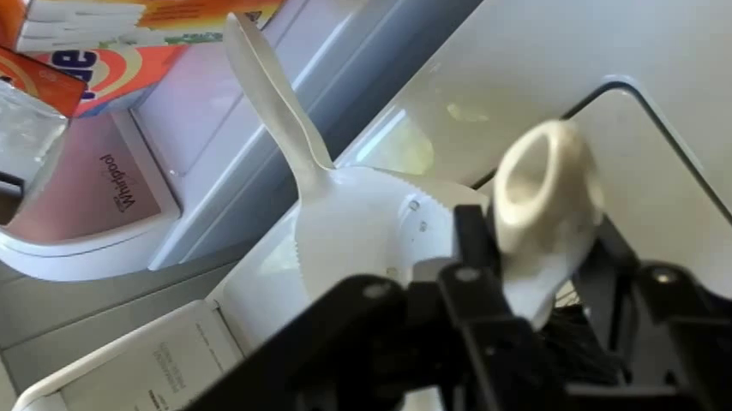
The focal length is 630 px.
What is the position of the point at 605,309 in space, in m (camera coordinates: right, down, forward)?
(0.055, 0.024, 0.142)

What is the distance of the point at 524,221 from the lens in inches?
5.78

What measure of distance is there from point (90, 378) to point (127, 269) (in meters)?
0.16

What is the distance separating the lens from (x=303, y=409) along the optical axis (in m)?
0.10

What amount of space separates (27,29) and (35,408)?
0.38m

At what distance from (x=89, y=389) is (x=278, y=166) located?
27.0 cm

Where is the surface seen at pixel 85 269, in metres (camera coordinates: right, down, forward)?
(-0.294, 0.067, 0.691)

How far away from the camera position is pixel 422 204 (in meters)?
0.45

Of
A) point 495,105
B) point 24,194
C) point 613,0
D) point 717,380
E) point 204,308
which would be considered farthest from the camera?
point 204,308

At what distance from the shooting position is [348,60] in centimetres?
50.9

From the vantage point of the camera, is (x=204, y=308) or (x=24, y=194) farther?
(x=204, y=308)

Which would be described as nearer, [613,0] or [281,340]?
[281,340]

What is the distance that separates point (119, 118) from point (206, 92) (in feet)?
0.47

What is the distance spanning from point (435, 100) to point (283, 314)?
0.936 ft

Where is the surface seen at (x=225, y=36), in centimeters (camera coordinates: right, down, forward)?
(-9.9, -12.1, 45.1)

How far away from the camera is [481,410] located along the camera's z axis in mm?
87

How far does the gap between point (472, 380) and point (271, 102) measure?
355mm

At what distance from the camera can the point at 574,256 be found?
0.494ft

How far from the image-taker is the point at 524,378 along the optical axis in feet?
0.29

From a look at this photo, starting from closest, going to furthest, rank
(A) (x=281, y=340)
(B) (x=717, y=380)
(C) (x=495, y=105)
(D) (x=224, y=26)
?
(B) (x=717, y=380) < (A) (x=281, y=340) < (C) (x=495, y=105) < (D) (x=224, y=26)

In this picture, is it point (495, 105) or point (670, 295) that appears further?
point (495, 105)

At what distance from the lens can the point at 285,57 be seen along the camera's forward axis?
0.51m

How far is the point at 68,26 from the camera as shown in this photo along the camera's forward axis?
390 millimetres
